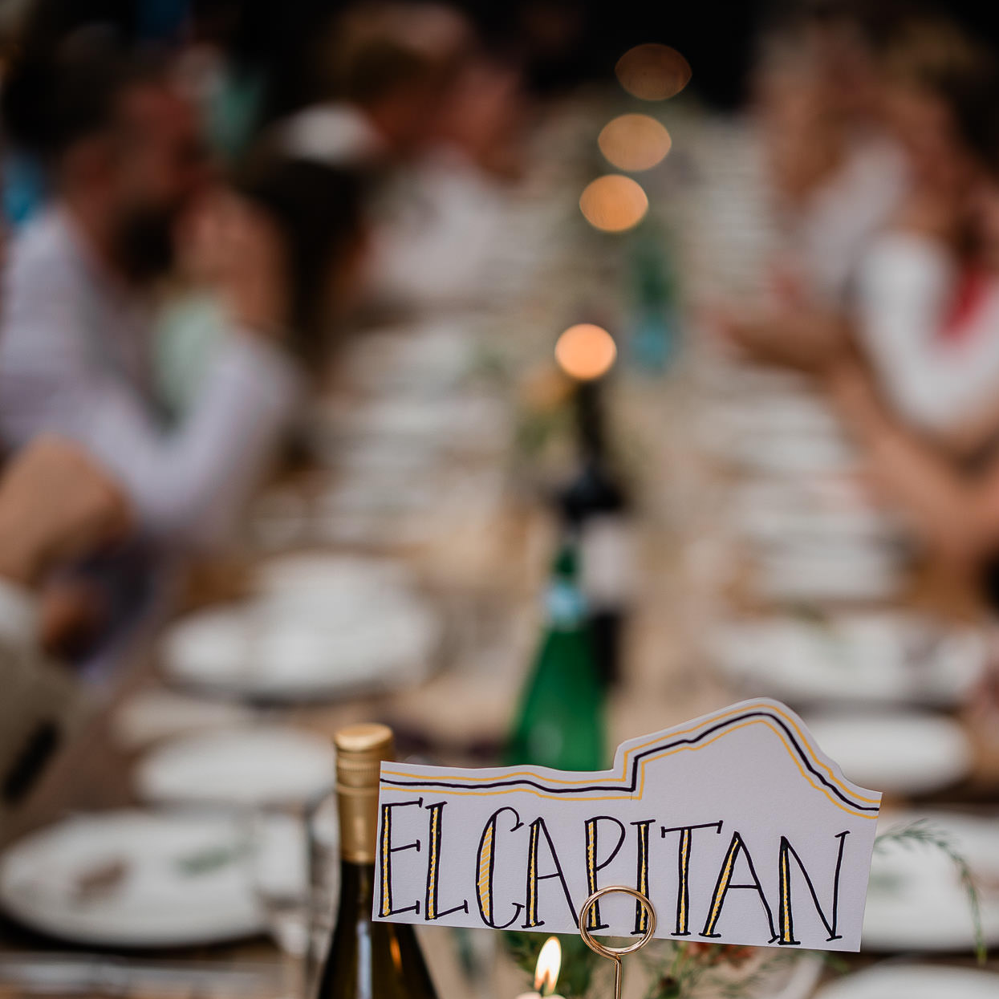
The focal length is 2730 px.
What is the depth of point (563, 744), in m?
1.91
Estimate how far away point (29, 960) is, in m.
1.72
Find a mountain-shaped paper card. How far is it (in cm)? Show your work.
Position in the image: (643, 833)
Edges: (379, 847), (874, 833)
Span in the image = √((874 - 379)² + (847 - 833)²) = 495 px
Actual span ≈ 20.6 cm
Distance from the camera = focal length × actual span / span in the image = 2730 × 20.6 / 495 = 113.6 cm
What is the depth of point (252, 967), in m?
1.72
